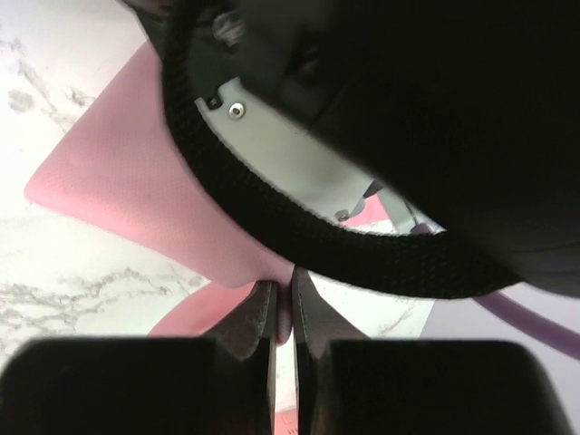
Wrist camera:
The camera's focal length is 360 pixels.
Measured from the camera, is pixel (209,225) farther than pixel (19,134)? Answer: no
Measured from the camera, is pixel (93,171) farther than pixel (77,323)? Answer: no
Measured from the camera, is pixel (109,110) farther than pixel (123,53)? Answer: no
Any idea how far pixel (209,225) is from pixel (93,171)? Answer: approximately 5.0 cm
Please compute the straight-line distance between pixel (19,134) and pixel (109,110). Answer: approximately 11.6 cm
